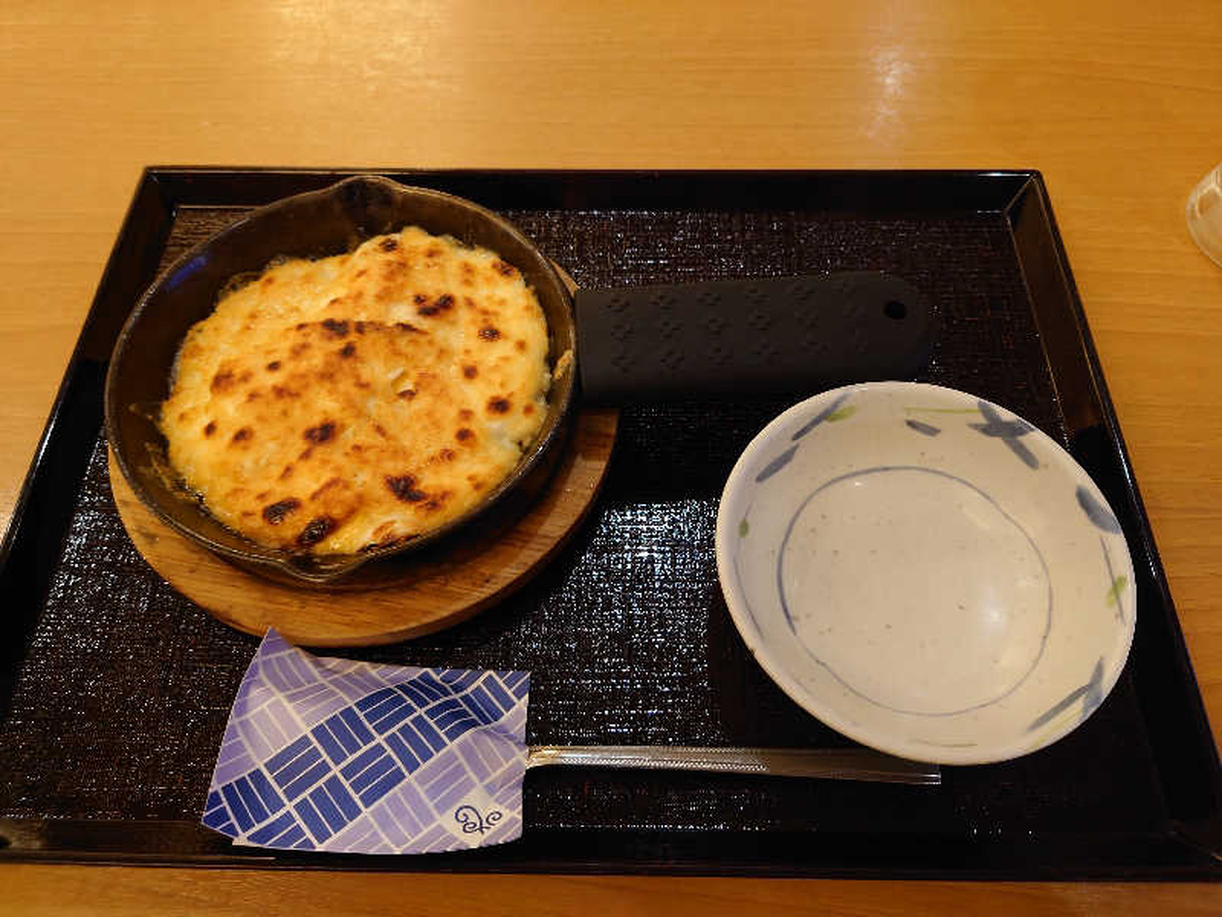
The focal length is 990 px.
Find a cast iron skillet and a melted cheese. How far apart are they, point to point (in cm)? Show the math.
Cast iron skillet: pixel (601, 323), depth ~ 33.5 cm
Melted cheese: pixel (359, 393), depth ~ 33.6 cm
Gap across the image ~ 8.5 cm
Depth gap = 33.6 - 33.5 = 0.1 cm
Total distance = sqrt(gap across the image**2 + depth gap**2) = sqrt(8.5**2 + 0.1**2) = 8.5 cm
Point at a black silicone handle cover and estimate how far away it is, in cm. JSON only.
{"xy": [749, 338], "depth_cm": 33.2}
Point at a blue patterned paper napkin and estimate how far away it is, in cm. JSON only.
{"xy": [368, 755], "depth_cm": 30.5}
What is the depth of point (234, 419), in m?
0.336
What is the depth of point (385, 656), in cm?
33.2
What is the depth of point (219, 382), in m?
0.343
